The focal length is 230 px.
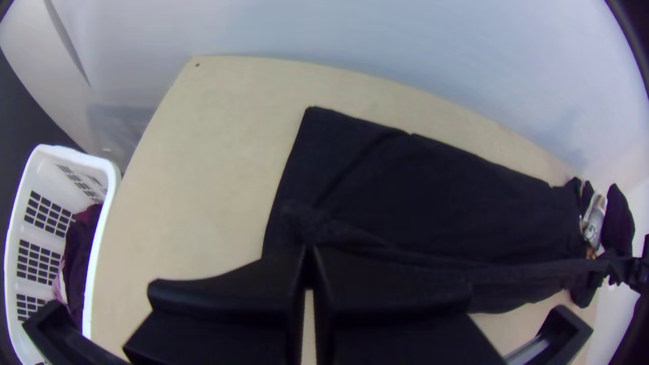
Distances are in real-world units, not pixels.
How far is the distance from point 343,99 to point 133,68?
17.01 inches

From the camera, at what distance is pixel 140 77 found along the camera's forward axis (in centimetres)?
36.3

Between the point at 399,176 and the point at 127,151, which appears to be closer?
the point at 399,176

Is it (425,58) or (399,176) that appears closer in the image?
(399,176)

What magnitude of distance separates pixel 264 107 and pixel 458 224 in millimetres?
283

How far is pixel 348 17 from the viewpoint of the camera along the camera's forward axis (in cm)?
25.7

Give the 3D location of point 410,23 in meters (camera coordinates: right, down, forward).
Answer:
(0.143, -0.230, 0.245)

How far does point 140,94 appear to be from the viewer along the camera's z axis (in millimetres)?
410

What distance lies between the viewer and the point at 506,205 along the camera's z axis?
24.7 centimetres

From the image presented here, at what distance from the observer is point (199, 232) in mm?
219

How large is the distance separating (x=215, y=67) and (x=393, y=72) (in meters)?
0.287

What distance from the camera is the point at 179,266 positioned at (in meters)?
0.203

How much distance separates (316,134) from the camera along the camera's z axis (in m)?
0.269

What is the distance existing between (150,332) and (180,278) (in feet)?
0.672

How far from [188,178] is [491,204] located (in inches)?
15.36

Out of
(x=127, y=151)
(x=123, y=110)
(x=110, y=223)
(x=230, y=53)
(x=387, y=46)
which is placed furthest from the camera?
(x=127, y=151)

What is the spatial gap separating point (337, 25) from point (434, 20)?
0.465 feet

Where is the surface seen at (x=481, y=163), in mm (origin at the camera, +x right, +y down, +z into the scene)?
(250, -33, 267)

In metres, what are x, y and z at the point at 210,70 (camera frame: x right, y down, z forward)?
(-0.153, -0.183, 0.311)

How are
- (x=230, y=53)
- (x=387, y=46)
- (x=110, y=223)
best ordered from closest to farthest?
(x=110, y=223) → (x=387, y=46) → (x=230, y=53)

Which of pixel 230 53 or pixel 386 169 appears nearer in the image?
pixel 386 169

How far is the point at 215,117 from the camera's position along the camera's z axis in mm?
275

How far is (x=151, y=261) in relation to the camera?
0.658ft
